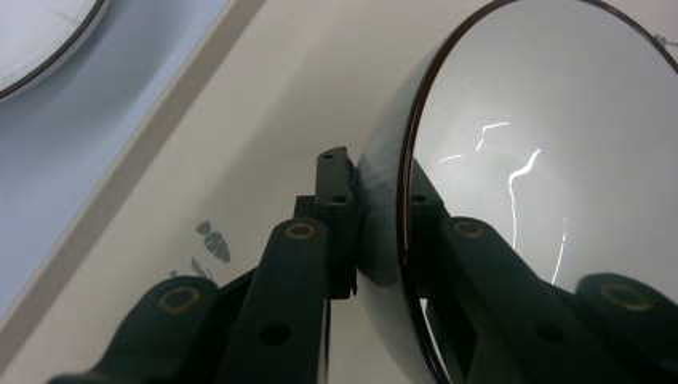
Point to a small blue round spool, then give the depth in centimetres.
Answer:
I can't spot any small blue round spool.
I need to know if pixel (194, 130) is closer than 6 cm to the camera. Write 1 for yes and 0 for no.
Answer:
0
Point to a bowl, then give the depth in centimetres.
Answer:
(512, 160), 13.8 cm
